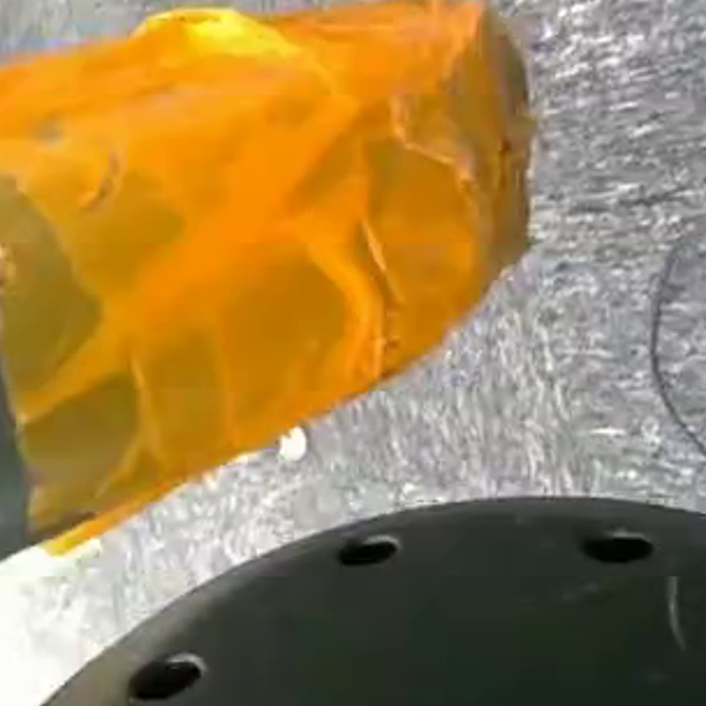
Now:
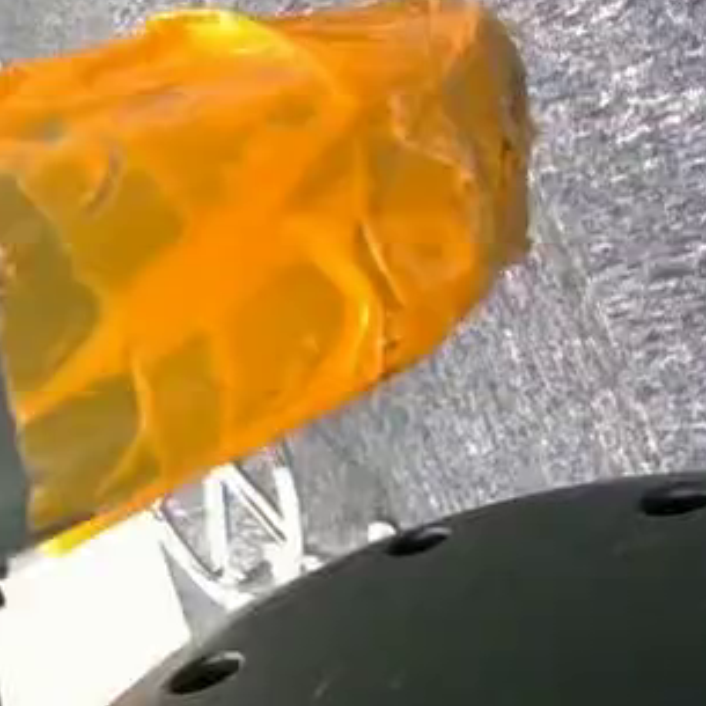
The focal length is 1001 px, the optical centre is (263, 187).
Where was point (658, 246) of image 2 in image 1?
[580, 182]
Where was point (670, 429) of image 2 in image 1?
[567, 353]
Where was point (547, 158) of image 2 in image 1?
hidden
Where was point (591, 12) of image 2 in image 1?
out of view
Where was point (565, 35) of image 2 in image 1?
out of view
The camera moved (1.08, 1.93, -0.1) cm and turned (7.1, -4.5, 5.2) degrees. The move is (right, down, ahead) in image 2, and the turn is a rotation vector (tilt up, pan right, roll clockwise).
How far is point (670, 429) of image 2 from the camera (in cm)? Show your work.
Same point in image 1: (567, 353)
Lens distortion: small
Without the rotation = (567, 353) rotated by (-7.1, 4.5, -5.2) degrees = (686, 456)
Shift in y = 456 - 429 = 27 px
Pixels from centre = 456 - 187 = 269 px
Depth = (focal length * move down - pixels from centre * move ahead) / shift = (1001 * 1.93 - 269 * (-0.1)) / 27 = (1931.93 - (-26.9)) / 27 = 1958.83 / 27 = 72.5 cm
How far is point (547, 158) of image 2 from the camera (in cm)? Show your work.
Same point in image 1: hidden, so can't triangulate
Depth: about 73.3 cm
